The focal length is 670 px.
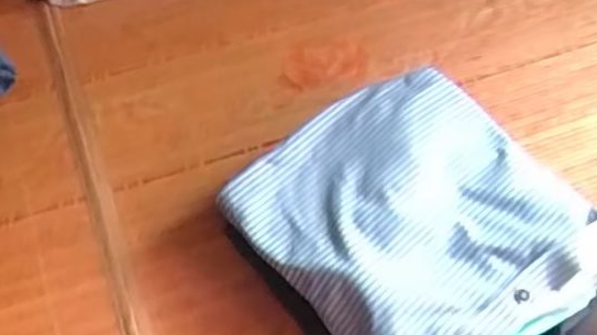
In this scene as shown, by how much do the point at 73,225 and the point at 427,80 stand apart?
1.117 feet

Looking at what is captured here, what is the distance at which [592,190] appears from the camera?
24.16 inches

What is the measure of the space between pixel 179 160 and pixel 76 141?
10.4 centimetres

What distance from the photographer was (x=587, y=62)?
68.8cm

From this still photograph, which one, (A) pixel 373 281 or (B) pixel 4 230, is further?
(B) pixel 4 230

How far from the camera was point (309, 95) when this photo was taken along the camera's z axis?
0.68 metres

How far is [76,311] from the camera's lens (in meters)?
0.55

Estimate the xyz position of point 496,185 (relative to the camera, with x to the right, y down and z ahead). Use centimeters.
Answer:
(15.9, 1.4, 53.9)

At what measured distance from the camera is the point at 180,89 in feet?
2.22

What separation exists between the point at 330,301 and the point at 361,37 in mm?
326

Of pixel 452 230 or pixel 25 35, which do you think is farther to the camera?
pixel 25 35

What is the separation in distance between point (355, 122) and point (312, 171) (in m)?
0.06

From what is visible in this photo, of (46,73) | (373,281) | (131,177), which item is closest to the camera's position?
(373,281)

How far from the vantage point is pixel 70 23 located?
28.63 inches

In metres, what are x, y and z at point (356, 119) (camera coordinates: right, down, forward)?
(0.049, -0.041, 0.568)

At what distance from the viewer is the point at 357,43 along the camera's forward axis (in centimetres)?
71.4

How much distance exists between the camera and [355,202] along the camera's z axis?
0.53m

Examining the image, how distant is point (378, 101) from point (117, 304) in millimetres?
280

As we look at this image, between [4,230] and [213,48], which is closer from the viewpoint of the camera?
[4,230]

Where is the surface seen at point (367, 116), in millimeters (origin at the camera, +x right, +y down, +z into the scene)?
(59, -43, 569)

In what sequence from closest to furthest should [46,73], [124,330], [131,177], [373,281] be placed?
[373,281], [124,330], [131,177], [46,73]

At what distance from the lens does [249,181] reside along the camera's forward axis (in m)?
0.54

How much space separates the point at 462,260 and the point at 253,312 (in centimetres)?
17.4
